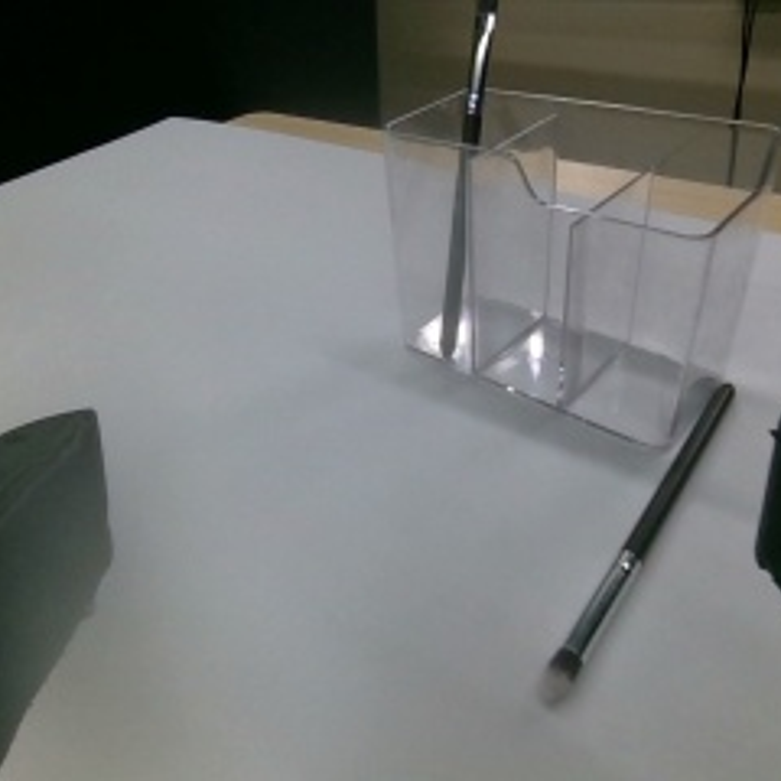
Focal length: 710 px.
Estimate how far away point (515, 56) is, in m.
1.498
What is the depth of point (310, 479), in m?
0.262
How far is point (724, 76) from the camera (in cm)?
128.6
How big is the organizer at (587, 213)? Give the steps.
Actual span ≈ 13.0 cm
Edges: (394, 242), (742, 289)
Apparent span = √((742 - 394)² + (289 - 242)²) = 351 px
